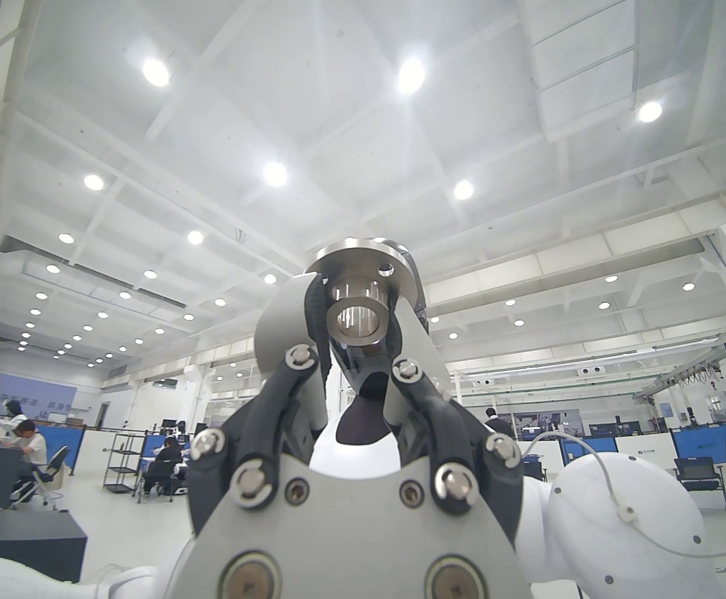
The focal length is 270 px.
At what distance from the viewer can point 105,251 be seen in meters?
4.064

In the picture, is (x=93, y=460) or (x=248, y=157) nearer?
(x=248, y=157)

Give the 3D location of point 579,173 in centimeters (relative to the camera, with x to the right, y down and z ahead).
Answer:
(246.6, -142.1, 280.4)

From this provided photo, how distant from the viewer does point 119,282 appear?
184.30 inches

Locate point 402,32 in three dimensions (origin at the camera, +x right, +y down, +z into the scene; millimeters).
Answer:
(372, -2089, 1959)

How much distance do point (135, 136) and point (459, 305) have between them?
15.762ft

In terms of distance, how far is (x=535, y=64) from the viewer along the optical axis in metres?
2.084

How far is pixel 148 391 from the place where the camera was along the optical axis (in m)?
5.496

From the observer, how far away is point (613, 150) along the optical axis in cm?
256.3

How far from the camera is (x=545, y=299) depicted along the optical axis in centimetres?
434.9

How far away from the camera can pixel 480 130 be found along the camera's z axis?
260.6cm

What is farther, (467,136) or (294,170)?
(294,170)

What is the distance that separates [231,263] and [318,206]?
6.107 ft

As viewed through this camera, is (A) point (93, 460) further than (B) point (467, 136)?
Yes

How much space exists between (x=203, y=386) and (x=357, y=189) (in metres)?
5.096

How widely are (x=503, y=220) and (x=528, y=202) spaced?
1.107 ft

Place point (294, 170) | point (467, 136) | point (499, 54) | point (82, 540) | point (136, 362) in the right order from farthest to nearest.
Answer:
point (136, 362) → point (294, 170) → point (467, 136) → point (499, 54) → point (82, 540)

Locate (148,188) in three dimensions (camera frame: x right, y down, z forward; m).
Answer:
(-2.417, -1.353, 3.070)

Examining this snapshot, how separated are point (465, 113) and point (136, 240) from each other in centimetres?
458.7

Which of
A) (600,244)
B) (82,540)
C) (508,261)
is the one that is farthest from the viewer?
(508,261)

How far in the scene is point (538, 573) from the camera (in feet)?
0.722

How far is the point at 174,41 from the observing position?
1.942 metres

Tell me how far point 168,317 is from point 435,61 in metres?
6.264
